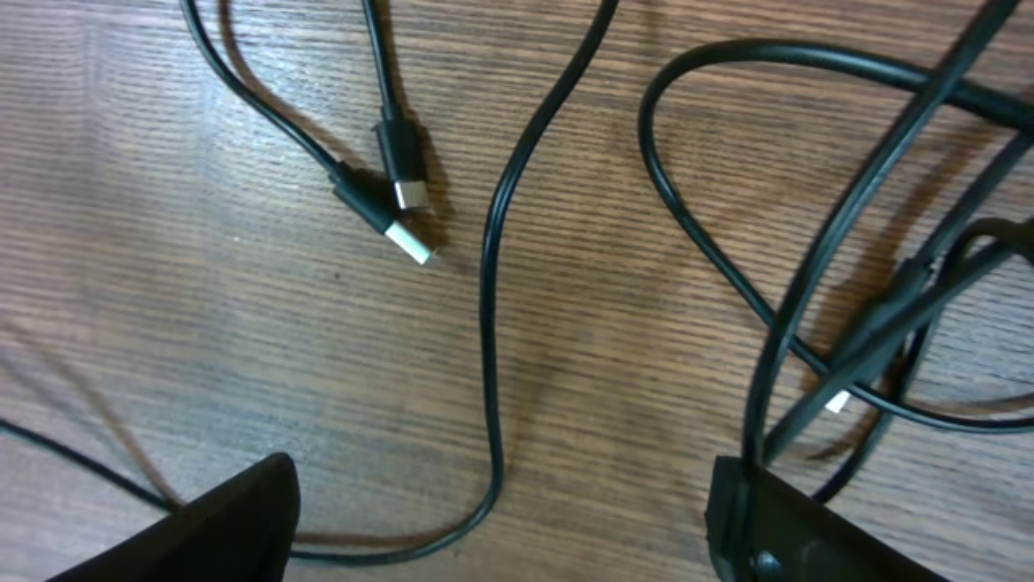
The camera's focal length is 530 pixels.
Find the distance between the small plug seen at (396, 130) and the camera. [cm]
13 centimeters

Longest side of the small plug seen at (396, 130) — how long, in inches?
1 inch

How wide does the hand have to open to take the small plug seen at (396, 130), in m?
0.01 meters

